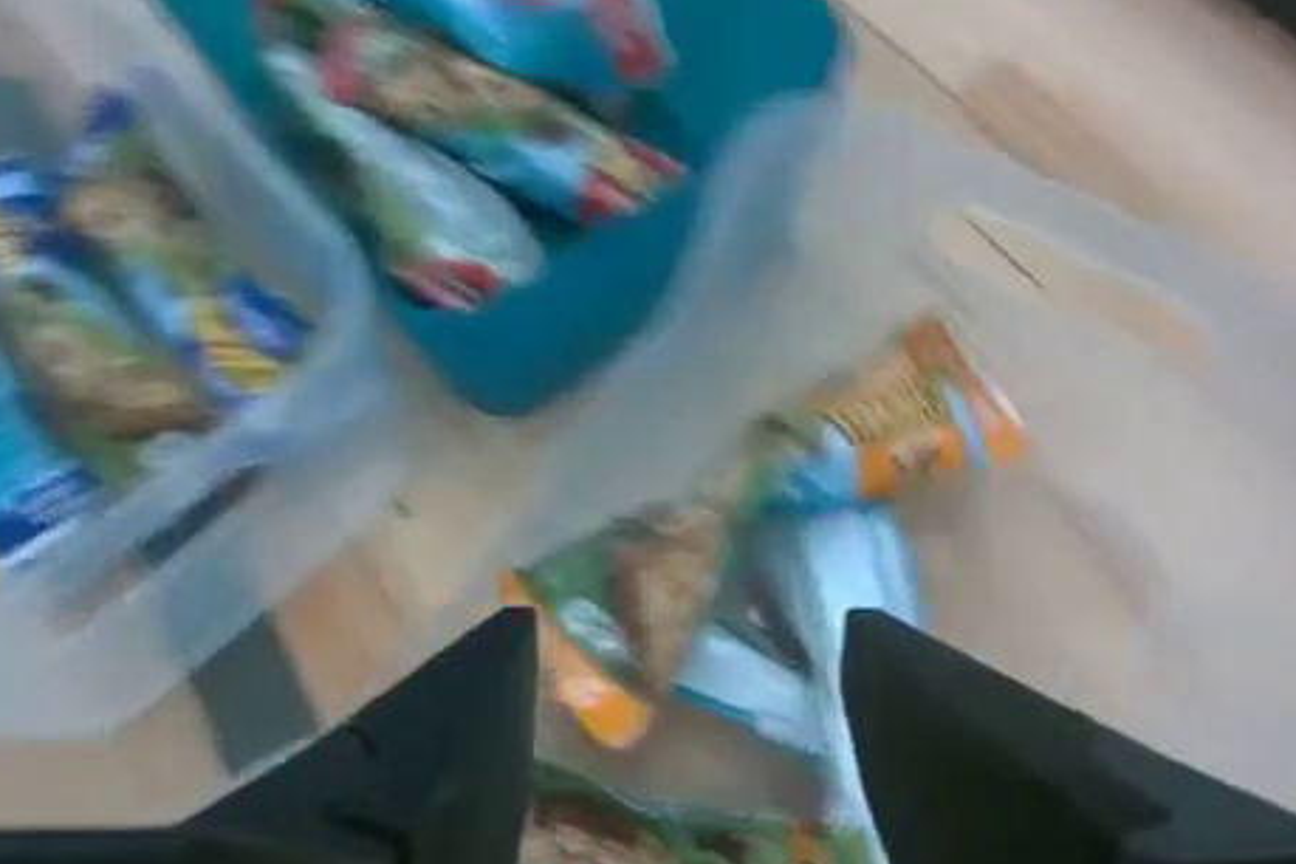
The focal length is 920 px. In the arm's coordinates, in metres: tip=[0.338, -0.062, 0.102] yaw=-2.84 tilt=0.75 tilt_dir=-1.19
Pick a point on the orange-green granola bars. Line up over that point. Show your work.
Orange-green granola bars: pixel (885, 422)
Going straight down, the gripper lands at: (687, 751)
Error right in the image ≈ 0.046 m
Error up in the image ≈ 0.068 m
Image right, in the arm's axes = (cos(yaw), sin(yaw)) = (cos(-2.84), sin(-2.84)) = (-0.955, -0.297)
Image up, in the arm's axes = (-sin(yaw), cos(yaw)) = (0.297, -0.955)
Move = error right · image right + error up · image up = 0.046 · (-0.955, -0.297) + 0.068 · (0.297, -0.955) = (-0.024, -0.079) m
Target = tip + move = (0.338, -0.062) + (-0.024, -0.079) = (0.314, -0.141) m
Distance to move = √((-0.024)² + (-0.079)²) = 0.083 m
Lined up to begin with (within 0.02 m)? 0.083 ≥ 0.02, so no
